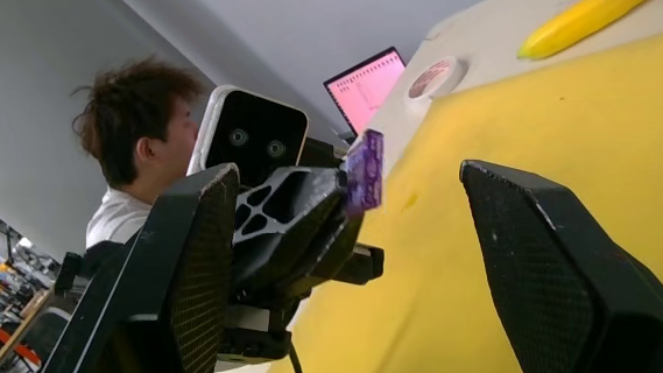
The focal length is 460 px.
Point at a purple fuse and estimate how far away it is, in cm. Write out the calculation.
Location: (364, 171)
Edge pixels: (363, 131), (363, 211)
Size in the image = 211 − 131 = 80 px
Real size ≈ 1.8 cm
Depth = focal length × real size / size in the image = 460 × 1.8 / 80 = 10.3 cm
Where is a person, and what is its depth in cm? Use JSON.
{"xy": [141, 152], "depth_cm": 90.1}
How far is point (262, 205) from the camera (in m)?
0.128
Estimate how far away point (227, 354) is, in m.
0.146
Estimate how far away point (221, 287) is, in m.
0.092
